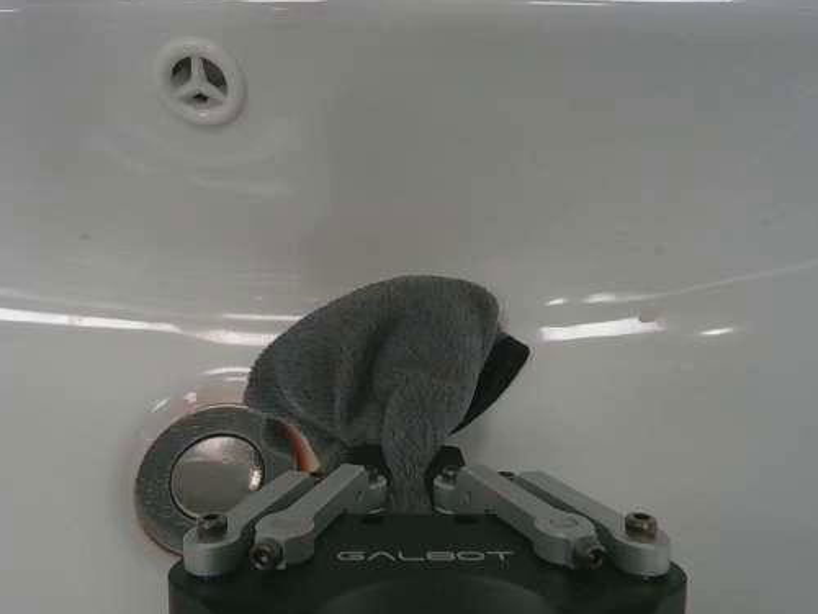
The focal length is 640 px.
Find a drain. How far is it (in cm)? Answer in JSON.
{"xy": [200, 77], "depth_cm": 21.1}
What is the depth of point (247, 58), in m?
0.208
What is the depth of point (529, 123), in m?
0.221
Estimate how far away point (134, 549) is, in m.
0.234
